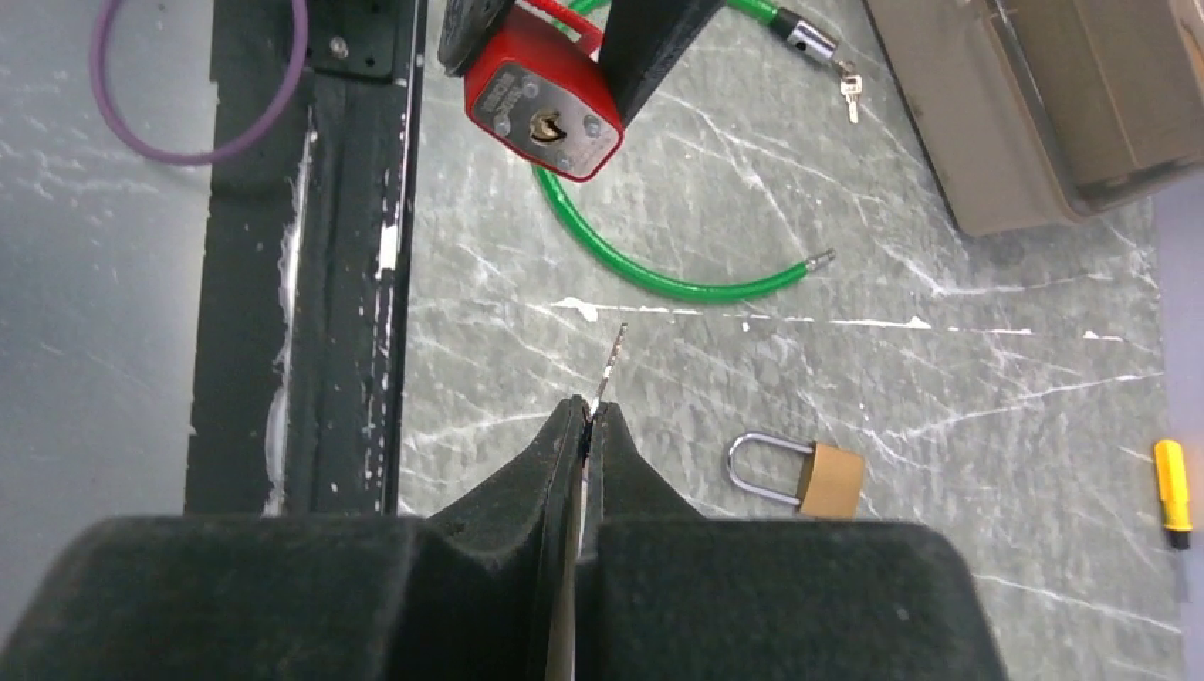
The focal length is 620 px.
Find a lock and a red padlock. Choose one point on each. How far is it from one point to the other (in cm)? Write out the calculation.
Lock: at (825, 497), depth ≈ 47.6 cm
Red padlock: at (537, 95), depth ≈ 12.5 cm
Difference across the image ≈ 25.0 cm
Depth difference = 47.6 − 12.5 = 35.1 cm
Distance = √(difference across the image² + depth difference²) = √(25.0² + 35.1²) = 43.1 cm
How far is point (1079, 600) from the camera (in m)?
0.548
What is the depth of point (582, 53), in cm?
14.5
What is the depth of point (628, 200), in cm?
47.4
